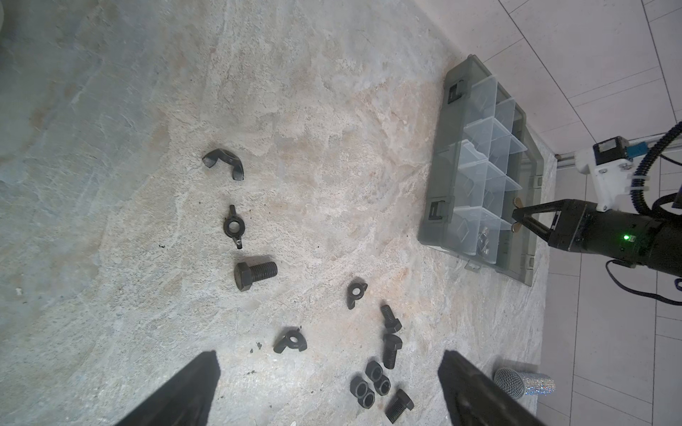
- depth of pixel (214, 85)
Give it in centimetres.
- 23.6 centimetres.
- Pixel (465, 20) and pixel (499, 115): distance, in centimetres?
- 16.8 centimetres.
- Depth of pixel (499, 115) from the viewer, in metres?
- 0.452 metres.
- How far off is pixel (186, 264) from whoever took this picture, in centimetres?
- 22.3 centimetres.
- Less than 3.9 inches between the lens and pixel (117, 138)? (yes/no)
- No.
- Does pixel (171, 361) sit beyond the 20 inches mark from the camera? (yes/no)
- No.
